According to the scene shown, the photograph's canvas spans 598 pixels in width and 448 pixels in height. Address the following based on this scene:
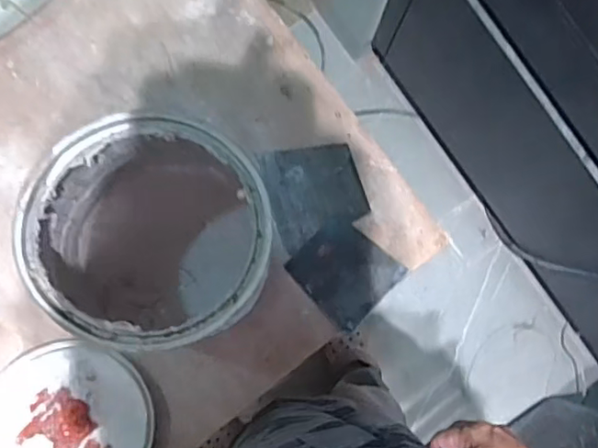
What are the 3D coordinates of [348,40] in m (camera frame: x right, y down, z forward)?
(0.122, -0.429, 1.434)

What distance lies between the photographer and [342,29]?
56.55 inches

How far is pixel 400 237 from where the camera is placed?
0.613 metres

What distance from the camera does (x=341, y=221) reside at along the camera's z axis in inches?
24.18

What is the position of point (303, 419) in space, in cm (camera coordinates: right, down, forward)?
(0.5, 19.6, 57.4)

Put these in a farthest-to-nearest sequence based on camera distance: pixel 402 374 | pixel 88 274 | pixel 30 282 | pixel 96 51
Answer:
1. pixel 402 374
2. pixel 96 51
3. pixel 88 274
4. pixel 30 282

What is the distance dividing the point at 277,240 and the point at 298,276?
0.043 meters

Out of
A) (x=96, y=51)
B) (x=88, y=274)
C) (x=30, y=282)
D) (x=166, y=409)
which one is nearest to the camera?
(x=30, y=282)

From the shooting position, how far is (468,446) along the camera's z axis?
0.492 metres

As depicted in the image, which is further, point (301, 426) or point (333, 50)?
point (333, 50)

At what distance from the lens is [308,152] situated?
0.620 metres

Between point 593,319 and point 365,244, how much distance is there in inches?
32.64

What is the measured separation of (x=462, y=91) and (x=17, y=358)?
0.922 m

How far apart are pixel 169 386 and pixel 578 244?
0.849 m

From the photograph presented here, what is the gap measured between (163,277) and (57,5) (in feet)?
0.995

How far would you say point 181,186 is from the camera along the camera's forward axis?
52.9cm

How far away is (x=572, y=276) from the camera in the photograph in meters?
1.166

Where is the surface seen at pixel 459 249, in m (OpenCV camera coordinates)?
(0.406, 0.066, 1.447)

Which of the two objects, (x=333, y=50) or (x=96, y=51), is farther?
(x=333, y=50)

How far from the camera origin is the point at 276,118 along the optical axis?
622 millimetres

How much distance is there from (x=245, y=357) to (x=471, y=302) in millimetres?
907

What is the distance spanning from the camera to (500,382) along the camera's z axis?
52.27 inches

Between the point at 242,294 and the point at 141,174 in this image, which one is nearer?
the point at 242,294
